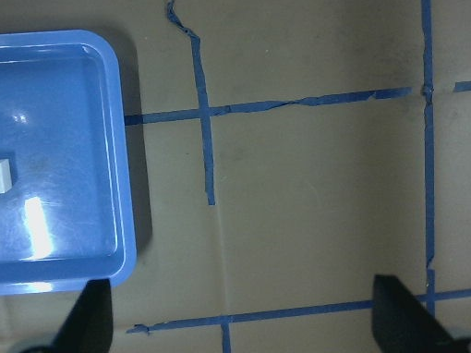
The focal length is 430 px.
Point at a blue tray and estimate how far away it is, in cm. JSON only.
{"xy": [32, 99], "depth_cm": 44.5}
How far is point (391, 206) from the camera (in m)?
0.474
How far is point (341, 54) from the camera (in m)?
0.446
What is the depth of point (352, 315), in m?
0.494
